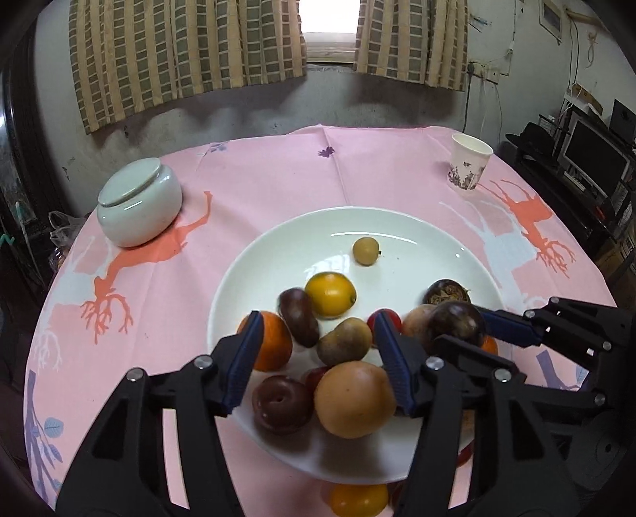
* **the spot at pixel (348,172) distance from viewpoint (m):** 0.355
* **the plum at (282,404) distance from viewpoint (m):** 0.120
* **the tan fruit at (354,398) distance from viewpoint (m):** 0.104
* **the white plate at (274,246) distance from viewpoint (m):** 0.237
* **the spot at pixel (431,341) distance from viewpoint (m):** 0.144
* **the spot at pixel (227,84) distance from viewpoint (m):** 0.560
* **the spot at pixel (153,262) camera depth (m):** 0.249
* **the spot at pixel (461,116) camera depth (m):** 0.846
